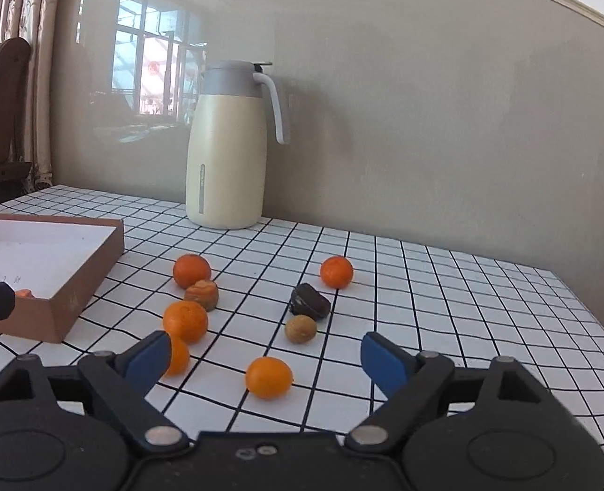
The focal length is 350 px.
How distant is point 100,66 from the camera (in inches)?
25.21

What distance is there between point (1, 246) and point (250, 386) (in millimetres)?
435

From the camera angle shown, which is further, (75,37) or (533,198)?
(75,37)

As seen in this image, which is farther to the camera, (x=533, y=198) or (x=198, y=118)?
(x=533, y=198)

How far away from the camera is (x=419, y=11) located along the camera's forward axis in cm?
50.3

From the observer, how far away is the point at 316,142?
619 millimetres

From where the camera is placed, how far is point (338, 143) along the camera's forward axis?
61.2 cm

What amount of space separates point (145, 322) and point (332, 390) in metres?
0.182

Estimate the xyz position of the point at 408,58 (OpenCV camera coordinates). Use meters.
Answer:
(0.194, -0.329, 0.538)

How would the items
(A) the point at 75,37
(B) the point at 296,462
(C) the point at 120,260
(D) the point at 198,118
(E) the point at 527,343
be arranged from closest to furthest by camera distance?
(B) the point at 296,462
(E) the point at 527,343
(C) the point at 120,260
(D) the point at 198,118
(A) the point at 75,37

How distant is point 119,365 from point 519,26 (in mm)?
751

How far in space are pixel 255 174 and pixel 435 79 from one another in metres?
0.362

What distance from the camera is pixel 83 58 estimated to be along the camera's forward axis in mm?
640

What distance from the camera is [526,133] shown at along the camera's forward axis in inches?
20.97

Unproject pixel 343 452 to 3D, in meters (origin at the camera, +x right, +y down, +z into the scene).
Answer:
(0.008, 0.036, 0.054)

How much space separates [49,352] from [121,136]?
1.970 feet

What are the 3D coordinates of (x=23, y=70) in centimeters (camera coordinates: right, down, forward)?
(-68.8, -45.7, 59.3)

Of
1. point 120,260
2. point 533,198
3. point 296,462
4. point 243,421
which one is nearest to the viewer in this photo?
point 296,462

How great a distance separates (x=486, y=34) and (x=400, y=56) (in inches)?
7.12

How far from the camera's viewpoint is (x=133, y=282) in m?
0.368

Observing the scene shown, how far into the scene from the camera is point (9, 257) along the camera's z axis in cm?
35.3

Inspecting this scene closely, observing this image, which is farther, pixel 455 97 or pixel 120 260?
pixel 455 97

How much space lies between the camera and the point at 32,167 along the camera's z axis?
0.701 m
